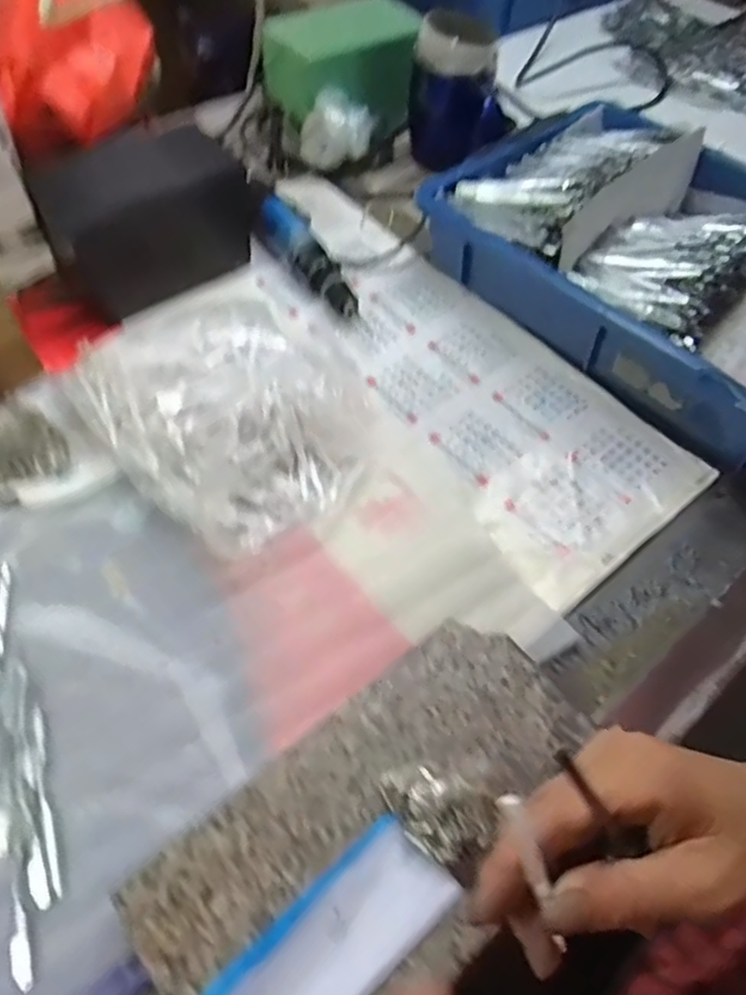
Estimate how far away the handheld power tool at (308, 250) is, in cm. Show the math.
Edge pixels: (260, 206), (359, 306)
Physical size parallel to the image plane ≈ 13.2 cm
Apparent size = sqrt((359 - 260)^2 + (306 - 206)^2) = 141 px
Focal length ≈ 670 px
Depth = focal length * physical size / apparent size = 670 * 13.2 / 141 = 62.7 cm
